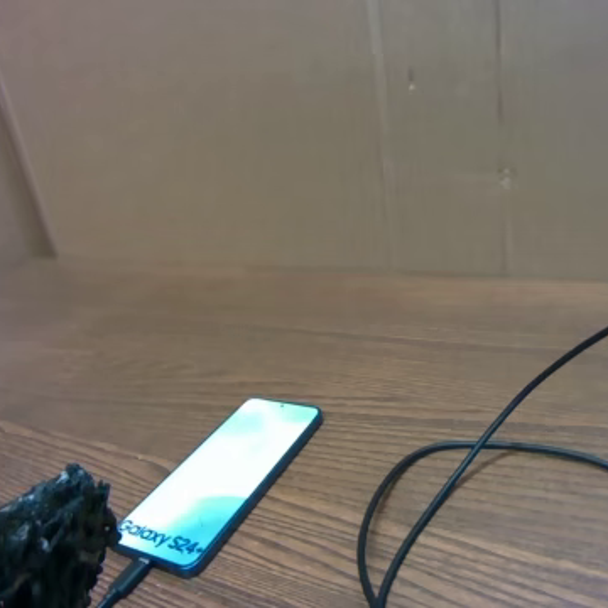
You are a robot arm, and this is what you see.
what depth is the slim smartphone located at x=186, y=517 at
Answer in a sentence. The depth is 34.9 centimetres.
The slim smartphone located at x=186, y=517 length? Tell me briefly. Best guess, 15.4 centimetres.
